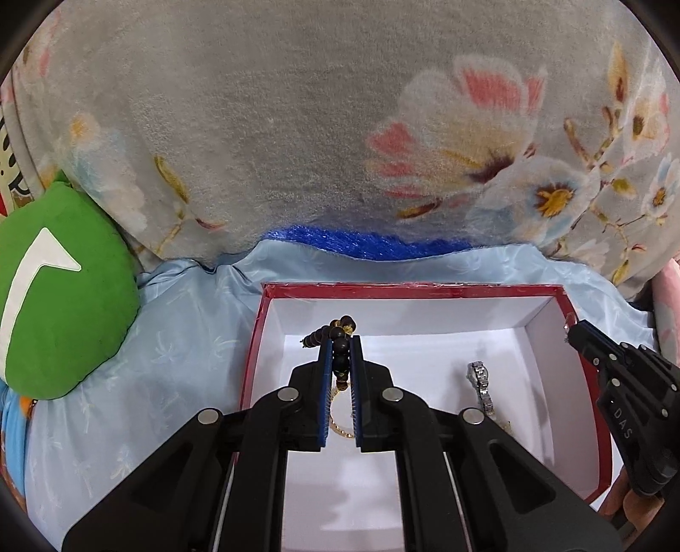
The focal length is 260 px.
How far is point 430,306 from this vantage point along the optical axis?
240 millimetres

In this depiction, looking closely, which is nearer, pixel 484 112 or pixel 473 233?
pixel 484 112

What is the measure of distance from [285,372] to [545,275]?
369mm

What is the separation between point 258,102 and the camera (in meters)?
0.185

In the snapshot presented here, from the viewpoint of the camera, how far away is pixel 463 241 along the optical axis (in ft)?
1.126

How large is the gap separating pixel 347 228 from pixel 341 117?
0.485ft

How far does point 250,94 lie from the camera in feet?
0.580

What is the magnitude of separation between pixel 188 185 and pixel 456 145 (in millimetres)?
287

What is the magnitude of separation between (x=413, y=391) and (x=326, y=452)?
108mm

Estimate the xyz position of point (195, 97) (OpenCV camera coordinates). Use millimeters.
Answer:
(-129, -160, 167)

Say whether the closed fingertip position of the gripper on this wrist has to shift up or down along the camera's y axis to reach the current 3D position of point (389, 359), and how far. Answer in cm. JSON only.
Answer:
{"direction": "down", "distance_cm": 5.5}

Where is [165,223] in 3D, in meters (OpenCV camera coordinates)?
(-0.233, -0.070, 0.290)

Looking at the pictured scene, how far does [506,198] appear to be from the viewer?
0.270 meters

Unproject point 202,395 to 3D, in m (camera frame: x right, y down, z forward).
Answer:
(-0.145, 0.126, 0.229)

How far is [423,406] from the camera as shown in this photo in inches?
2.65

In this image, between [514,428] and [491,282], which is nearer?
[514,428]

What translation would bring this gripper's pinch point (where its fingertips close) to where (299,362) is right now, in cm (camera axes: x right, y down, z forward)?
(-4.2, 5.7, 13.5)

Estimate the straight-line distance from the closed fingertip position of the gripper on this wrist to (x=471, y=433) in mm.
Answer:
85

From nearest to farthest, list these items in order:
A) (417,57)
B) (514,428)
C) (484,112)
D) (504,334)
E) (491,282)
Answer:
1. (417,57)
2. (484,112)
3. (514,428)
4. (504,334)
5. (491,282)

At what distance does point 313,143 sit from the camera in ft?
0.741

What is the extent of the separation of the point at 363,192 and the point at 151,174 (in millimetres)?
246

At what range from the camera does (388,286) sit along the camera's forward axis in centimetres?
22.2

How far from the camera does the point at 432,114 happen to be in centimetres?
19.2

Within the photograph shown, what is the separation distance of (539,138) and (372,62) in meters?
0.191

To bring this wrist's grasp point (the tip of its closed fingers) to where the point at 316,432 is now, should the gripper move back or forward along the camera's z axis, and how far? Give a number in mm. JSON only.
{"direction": "back", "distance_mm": 68}

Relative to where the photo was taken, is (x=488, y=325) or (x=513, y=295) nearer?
(x=513, y=295)

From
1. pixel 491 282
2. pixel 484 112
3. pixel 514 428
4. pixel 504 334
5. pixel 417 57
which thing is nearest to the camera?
pixel 417 57
